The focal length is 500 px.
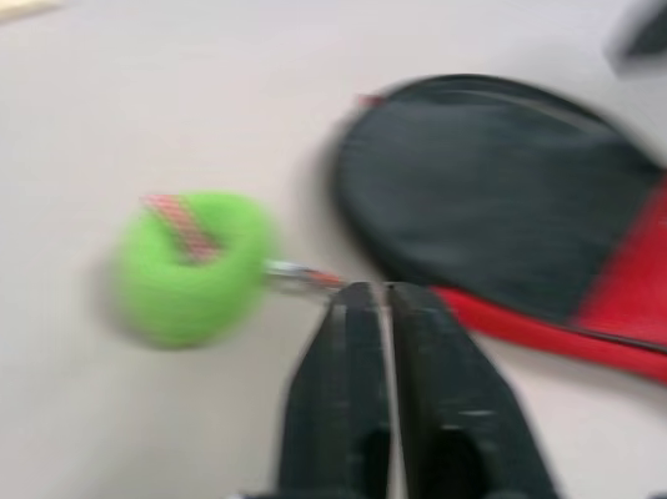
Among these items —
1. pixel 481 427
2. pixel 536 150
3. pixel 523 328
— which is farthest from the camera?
pixel 536 150

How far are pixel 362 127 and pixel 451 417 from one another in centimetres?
23.7

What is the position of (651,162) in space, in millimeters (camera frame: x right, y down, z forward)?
(180, -49, 274)

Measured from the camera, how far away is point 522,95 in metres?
0.31

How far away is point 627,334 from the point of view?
19.3cm

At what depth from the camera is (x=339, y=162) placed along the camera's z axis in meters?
0.26

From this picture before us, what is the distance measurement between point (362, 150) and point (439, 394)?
21.5cm

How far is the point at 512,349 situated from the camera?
208 millimetres

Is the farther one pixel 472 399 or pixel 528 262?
pixel 528 262

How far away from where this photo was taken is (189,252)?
0.20 metres

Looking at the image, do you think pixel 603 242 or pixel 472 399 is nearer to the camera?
pixel 472 399

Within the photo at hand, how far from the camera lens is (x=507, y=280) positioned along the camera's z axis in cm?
21.1

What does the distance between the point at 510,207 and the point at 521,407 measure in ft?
0.64

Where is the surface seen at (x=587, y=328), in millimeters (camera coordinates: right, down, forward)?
(103, 32, 195)

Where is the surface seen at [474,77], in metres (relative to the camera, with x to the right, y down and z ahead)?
(0.092, -0.113, 0.322)

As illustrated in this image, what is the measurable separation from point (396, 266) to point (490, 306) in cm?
4.3

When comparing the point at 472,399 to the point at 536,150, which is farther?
the point at 536,150

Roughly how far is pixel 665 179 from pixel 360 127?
0.554 ft

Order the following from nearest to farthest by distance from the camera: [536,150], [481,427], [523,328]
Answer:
[481,427], [523,328], [536,150]

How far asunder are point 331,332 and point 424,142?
0.22 meters

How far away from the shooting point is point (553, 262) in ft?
0.72

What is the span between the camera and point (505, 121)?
0.30 m

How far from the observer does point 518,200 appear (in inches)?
9.83
